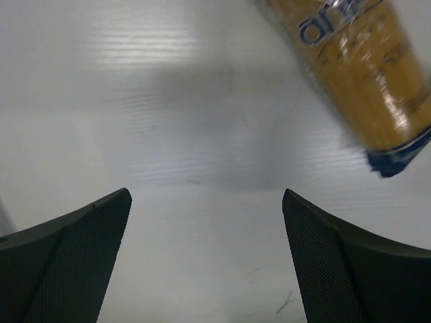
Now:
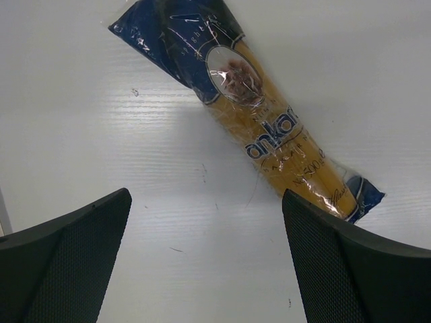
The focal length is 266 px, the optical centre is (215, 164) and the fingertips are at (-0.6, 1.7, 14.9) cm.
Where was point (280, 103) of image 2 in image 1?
out of view
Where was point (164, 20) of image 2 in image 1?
out of view
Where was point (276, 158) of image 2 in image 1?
[345, 39]
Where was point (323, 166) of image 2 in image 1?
[411, 53]
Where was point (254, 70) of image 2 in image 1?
out of view
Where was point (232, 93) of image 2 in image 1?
out of view
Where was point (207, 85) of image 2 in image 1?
out of view
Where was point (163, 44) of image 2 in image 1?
out of view
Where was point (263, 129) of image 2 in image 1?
out of view
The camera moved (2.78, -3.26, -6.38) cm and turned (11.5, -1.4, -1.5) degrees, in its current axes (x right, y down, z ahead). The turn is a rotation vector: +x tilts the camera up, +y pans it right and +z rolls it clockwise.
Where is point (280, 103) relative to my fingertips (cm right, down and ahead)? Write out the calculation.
In image 1: out of view, so can't triangulate
Depth by eye ~ 21.3 cm
Right of the camera = (x - centre x) * depth / focal length = (280 - 215) * 21.3 / 266 = 5.2 cm
Down from the camera = (y - centre y) * depth / focal length = (103 - 164) * 21.3 / 266 = -4.9 cm
From the fingertips = (right, down, depth) - fingertips = (5.2, -4.9, 21.3) - (-0.6, 1.7, 14.9) = (5.8, -6.6, 6.4) cm
Is that point where the fingertips would close? no
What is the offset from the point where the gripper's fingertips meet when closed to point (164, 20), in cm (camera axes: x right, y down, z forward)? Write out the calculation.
In image 1: out of view, so can't triangulate
Depth by eye ~ 19.3 cm
Right of the camera ~ -3.7 cm
Down from the camera ~ -10.6 cm
From the fingertips = (right, down, depth) - fingertips = (-3.7, -10.6, 19.3) - (-0.6, 1.7, 14.9) = (-3.1, -12.3, 4.4) cm
Is that point where the fingertips would close? no
